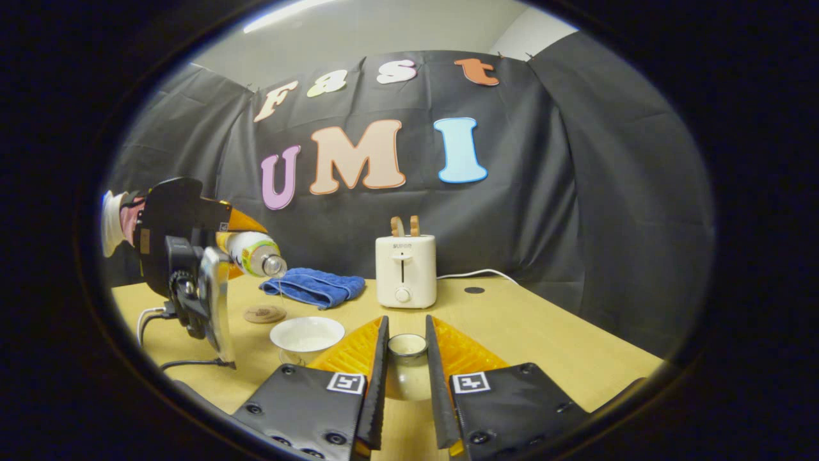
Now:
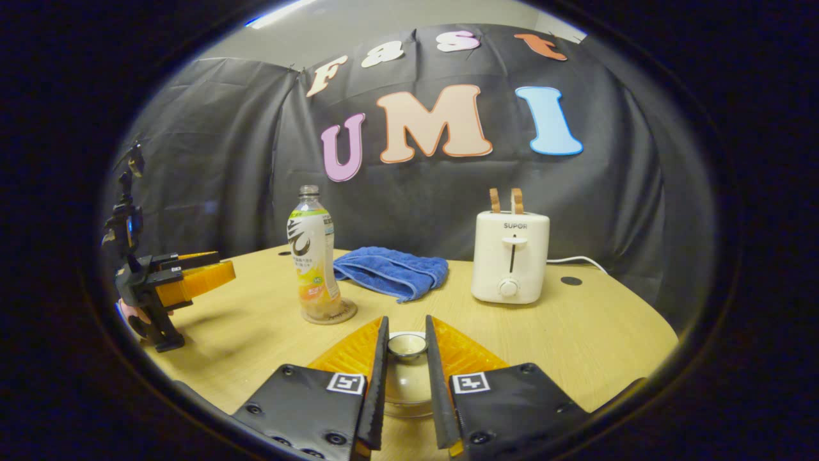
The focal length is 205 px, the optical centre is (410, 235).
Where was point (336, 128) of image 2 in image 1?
[275, 157]
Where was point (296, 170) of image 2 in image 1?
[237, 196]
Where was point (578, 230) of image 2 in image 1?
[482, 246]
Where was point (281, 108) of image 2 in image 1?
[230, 131]
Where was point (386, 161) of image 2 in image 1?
[314, 192]
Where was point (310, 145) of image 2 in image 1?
[251, 171]
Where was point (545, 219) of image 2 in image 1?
[431, 238]
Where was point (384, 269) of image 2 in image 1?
[307, 284]
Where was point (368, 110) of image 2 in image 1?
[304, 142]
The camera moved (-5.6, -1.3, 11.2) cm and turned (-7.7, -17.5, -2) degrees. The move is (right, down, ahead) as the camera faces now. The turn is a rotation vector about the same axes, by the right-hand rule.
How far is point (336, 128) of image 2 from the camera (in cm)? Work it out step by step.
In image 1: (275, 157)
Lens distortion: too large to triangulate
Estimated depth ≈ 81.0 cm
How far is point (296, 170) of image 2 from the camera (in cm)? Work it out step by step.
In image 1: (237, 196)
Lens distortion: too large to triangulate
Estimated depth ≈ 93.3 cm
